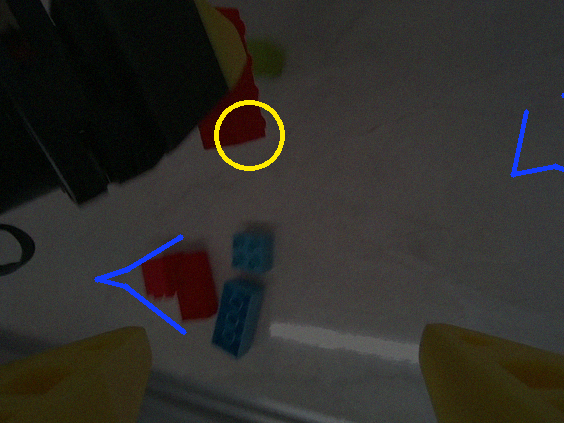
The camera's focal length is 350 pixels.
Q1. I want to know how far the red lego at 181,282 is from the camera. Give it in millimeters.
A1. Looks like 331mm.

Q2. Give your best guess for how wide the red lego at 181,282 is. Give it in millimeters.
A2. About 36mm, judging by the image.

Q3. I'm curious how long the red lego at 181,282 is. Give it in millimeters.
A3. About 61mm.

